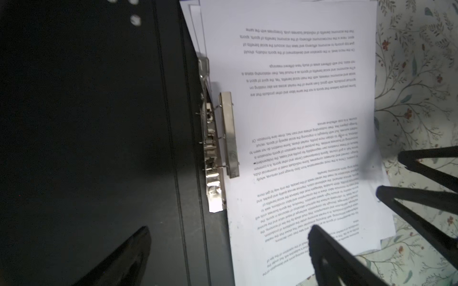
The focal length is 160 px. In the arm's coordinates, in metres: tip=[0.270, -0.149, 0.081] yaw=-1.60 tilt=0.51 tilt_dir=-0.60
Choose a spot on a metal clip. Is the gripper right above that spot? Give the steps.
Metal clip: at (229, 135)
Going straight down, the gripper lands at: (208, 196)
Offset right in the image ≈ 0.019 m
Offset up in the image ≈ 0.056 m
Image right, in the arm's axes = (cos(yaw), sin(yaw)) = (cos(-1.60), sin(-1.60)) = (-0.029, -1.000)
Image up, in the arm's axes = (-sin(yaw), cos(yaw)) = (1.000, -0.029)
Move = offset right * image right + offset up * image up = 0.019 * (-0.029, -1.000) + 0.056 * (1.000, -0.029) = (0.055, -0.021) m
Goal = tip + move = (0.270, -0.149) + (0.055, -0.021) = (0.325, -0.170) m
Length of the move = sqrt(0.055^2 + (-0.021)^2) = 0.059 m
Lined up (within 0.02 m)? 0.059 >= 0.02, so no
